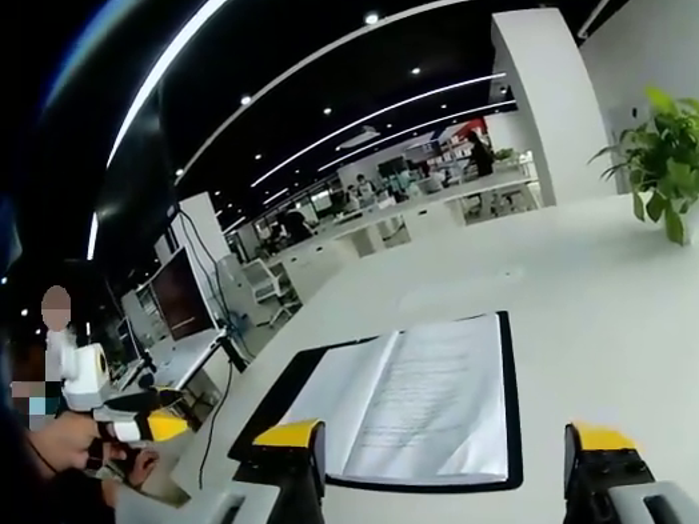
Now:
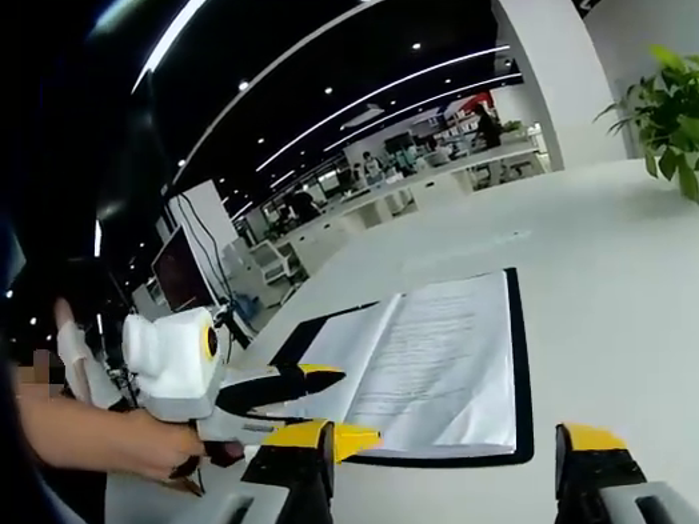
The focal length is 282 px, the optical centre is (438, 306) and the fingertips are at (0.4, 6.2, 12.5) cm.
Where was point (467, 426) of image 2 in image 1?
[466, 457]
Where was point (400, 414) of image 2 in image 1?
[404, 446]
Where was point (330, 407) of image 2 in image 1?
[336, 439]
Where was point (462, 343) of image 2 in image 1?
[459, 383]
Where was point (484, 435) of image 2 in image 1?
[481, 465]
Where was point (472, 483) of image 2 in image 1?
[472, 506]
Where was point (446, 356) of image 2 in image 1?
[445, 395]
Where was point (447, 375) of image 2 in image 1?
[446, 412]
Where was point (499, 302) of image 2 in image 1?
[492, 344]
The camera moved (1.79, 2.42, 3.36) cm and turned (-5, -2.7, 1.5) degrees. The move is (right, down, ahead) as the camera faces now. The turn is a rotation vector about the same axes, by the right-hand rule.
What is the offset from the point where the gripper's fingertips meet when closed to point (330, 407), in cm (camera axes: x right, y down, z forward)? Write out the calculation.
Match in image 1: (336, 439)
Lens distortion: too large to triangulate
Depth by eye ≈ 31.4 cm
Right of the camera ≈ -13.4 cm
Down from the camera ≈ 12.5 cm
Offset = (right, down, depth) − fingertips = (-13.4, 12.5, 31.4) − (0.4, 6.2, 12.5) = (-13.8, 6.3, 18.9) cm
Between the fingers? no
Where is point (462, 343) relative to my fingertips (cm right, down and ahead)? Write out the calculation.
Match in image 1: (459, 383)
Lens distortion: too large to triangulate
Depth by eye ≈ 32.7 cm
Right of the camera = (x − centre x) × depth / focal length = (462 − 438) × 32.7 / 282 = 2.8 cm
Down from the camera = (y − centre y) × depth / focal length = (343 − 306) × 32.7 / 282 = 4.3 cm
Offset = (right, down, depth) − fingertips = (2.8, 4.3, 32.7) − (0.4, 6.2, 12.5) = (2.4, -1.9, 20.2) cm
Between the fingers? no
